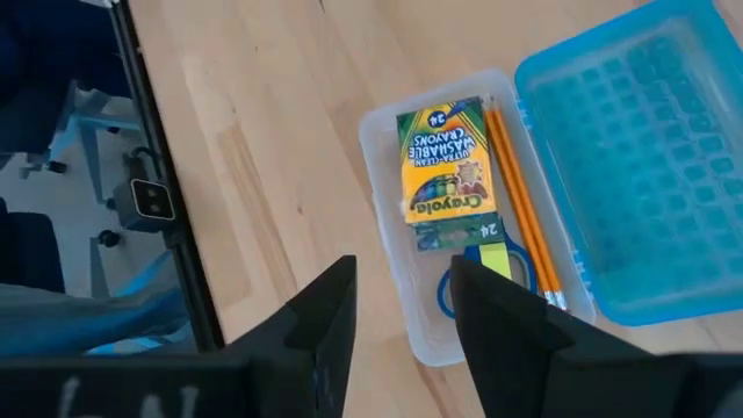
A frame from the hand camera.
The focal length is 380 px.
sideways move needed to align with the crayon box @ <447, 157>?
Should be 0.053 m right.
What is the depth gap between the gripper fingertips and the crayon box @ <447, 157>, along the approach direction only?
Approx. 0.201 m.
